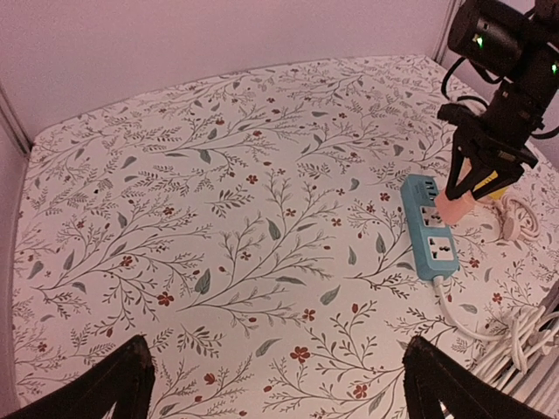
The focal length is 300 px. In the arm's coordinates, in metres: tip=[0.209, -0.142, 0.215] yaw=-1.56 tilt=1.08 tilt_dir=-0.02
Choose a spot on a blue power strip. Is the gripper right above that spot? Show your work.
Blue power strip: at (433, 248)
Spot straight below the gripper: (264, 384)
Error right in the picture: about 0.209 m
Error up in the picture: about 0.146 m
Picture right, in the arm's axes = (cos(yaw), sin(yaw)) = (cos(-1.56), sin(-1.56)) = (0.011, -1.000)
Picture up, in the arm's axes = (-sin(yaw), cos(yaw)) = (1.000, 0.011)
Move = error right * picture right + error up * picture up = 0.209 * (0.011, -1.000) + 0.146 * (1.000, 0.011) = (0.148, -0.207) m
Goal = tip + move = (0.209, -0.142) + (0.148, -0.207) = (0.357, -0.349) m
Distance to move = sqrt(0.148^2 + (-0.207)^2) = 0.254 m
Lined up (within 0.02 m)? 0.254 >= 0.02, so no
